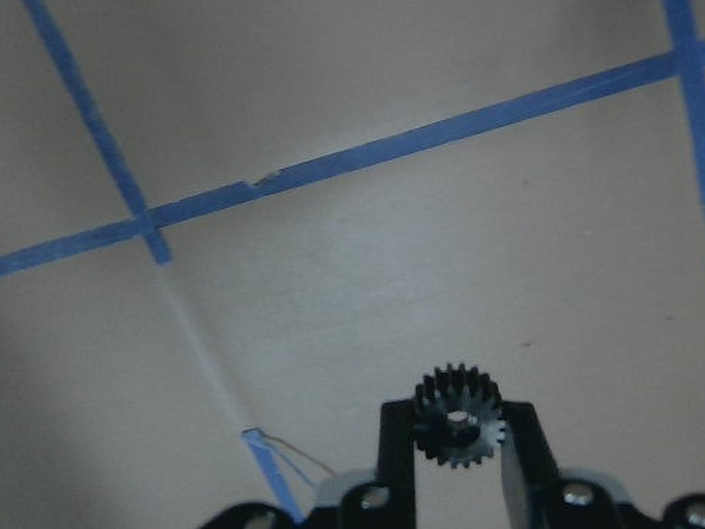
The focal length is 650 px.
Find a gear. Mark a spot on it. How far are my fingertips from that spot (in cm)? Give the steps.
Where the fingertips would meet: at (456, 443), depth ~ 16.0 cm
Gear: at (459, 426), depth ~ 14.7 cm
Forward = object depth - fingertip depth = 14.7 - 16.0 = -1.3 cm
Right of the fingertips ~ 0.0 cm
Down from the fingertips ~ -0.8 cm
Straight-line distance = sqrt(forward**2 + right**2 + down**2) = sqrt((-1.3)**2 + 0.0**2 + (-0.8)**2) = 1.5 cm
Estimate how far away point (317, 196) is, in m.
0.290
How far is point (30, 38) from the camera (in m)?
0.278
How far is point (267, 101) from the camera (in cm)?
27.6
